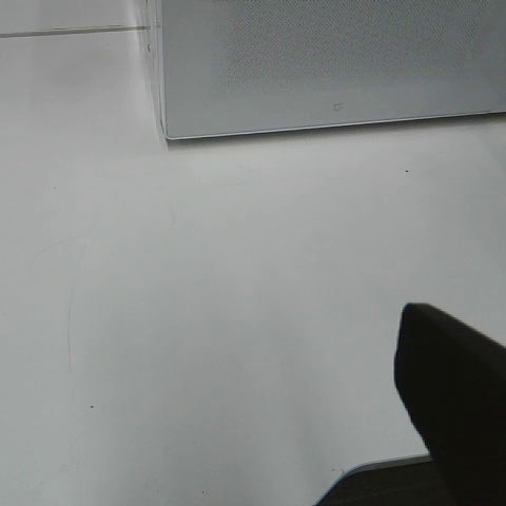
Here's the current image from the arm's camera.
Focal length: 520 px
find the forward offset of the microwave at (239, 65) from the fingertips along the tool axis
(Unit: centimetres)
38.8 cm
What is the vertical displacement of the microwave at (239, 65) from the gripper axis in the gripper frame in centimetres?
4.4 cm up
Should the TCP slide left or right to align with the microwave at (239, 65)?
right
